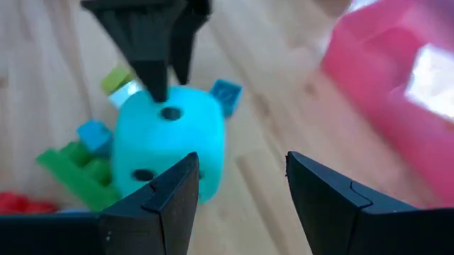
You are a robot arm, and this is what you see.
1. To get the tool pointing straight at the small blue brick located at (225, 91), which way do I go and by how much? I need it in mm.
11 millimeters left; 1 millimeter up.
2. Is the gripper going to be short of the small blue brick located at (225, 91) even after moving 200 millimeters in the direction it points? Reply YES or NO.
NO.
